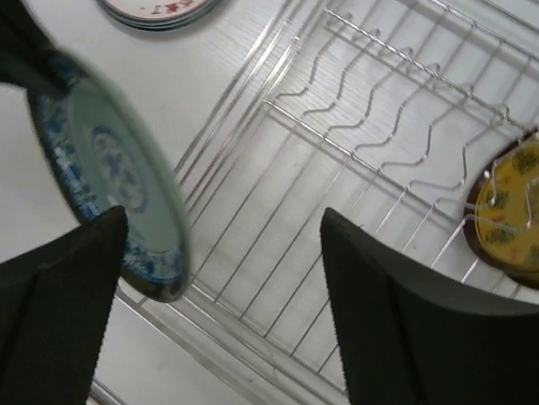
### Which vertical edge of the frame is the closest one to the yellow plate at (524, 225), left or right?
Right.

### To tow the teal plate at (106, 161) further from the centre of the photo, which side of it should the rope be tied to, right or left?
Left.

